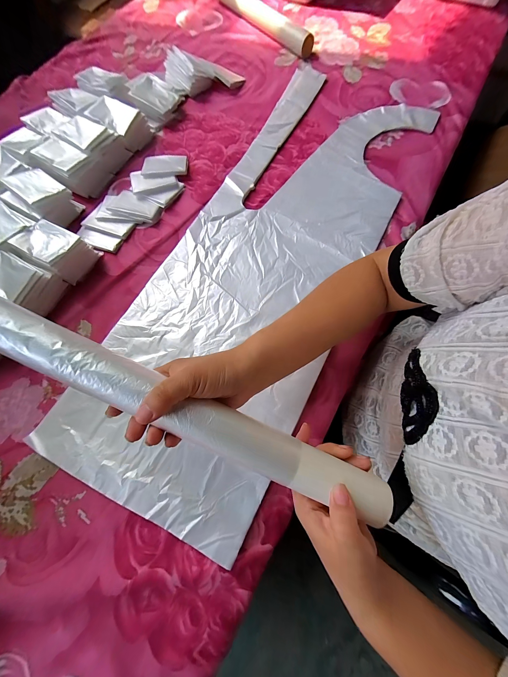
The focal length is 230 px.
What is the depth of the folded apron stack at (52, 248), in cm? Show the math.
Edge pixels: (19, 233), (91, 270)
Physical span ≈ 13.1 cm
Span in pixels = √((91 − 19)² + (270 − 233)²) = 81 px
Distance from the camera = focal length × physical span ÷ span in pixels = 230 × 13.1 ÷ 81 = 37.2 cm
